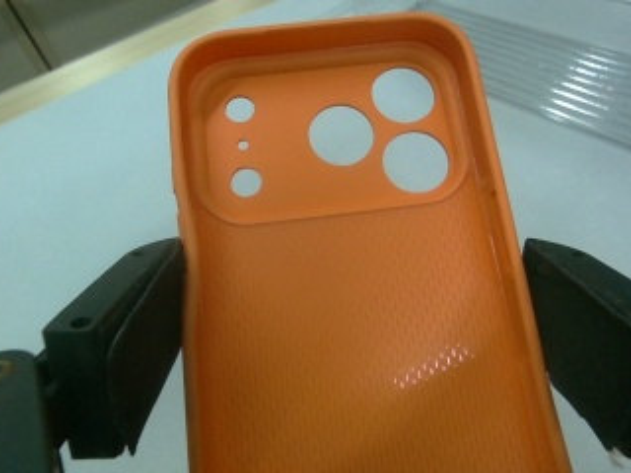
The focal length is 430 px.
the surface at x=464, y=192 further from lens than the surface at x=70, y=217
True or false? false
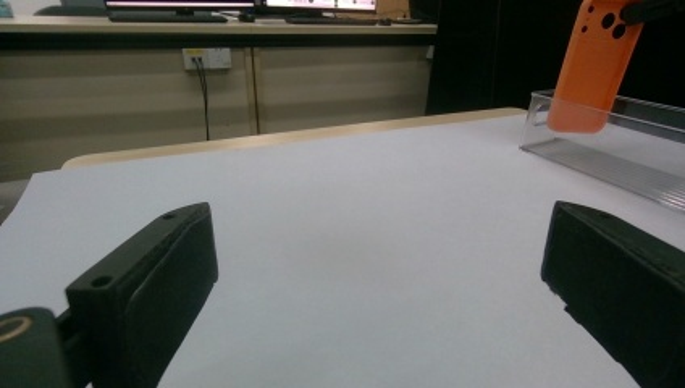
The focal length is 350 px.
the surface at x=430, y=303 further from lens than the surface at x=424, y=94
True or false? false
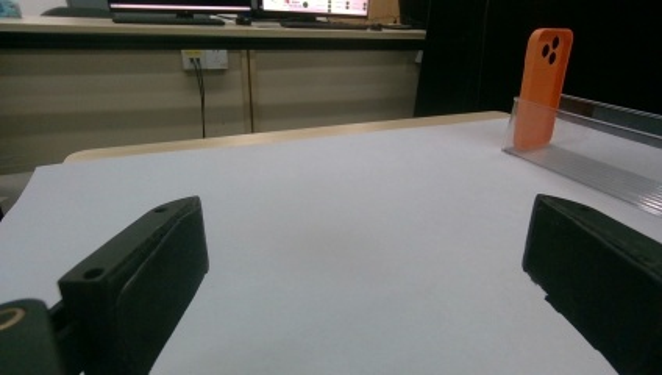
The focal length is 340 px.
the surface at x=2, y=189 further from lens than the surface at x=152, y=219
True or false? true
